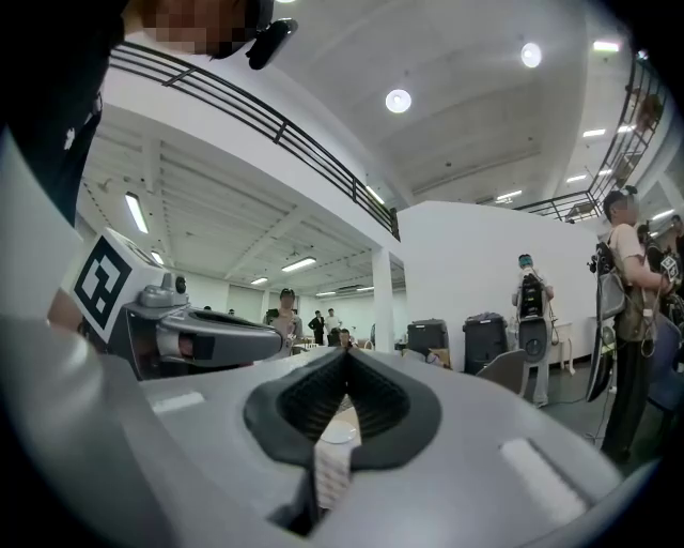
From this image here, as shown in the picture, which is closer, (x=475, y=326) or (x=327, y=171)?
(x=475, y=326)

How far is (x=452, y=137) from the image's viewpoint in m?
3.349

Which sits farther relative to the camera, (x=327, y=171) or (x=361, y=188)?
(x=361, y=188)

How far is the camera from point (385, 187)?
5481 mm

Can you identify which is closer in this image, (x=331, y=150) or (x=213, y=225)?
(x=213, y=225)

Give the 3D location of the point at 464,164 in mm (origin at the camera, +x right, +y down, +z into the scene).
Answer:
(3947, -3480, 4102)

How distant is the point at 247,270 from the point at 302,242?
2661mm

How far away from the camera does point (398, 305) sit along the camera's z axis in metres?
5.436

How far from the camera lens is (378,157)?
12.688ft

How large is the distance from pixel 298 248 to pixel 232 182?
6.116 ft

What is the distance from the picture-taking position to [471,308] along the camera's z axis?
2275 mm

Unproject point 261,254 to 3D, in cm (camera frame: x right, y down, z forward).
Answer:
(-196.2, -32.1, 343.2)

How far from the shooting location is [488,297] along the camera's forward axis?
214.4 centimetres

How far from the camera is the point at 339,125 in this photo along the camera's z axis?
110.20 inches

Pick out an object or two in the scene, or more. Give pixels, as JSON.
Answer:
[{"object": "white plate", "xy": [339, 429]}]

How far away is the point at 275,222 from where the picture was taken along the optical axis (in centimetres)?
231.8

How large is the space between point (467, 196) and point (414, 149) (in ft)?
10.632

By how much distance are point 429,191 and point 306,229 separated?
539.1 centimetres
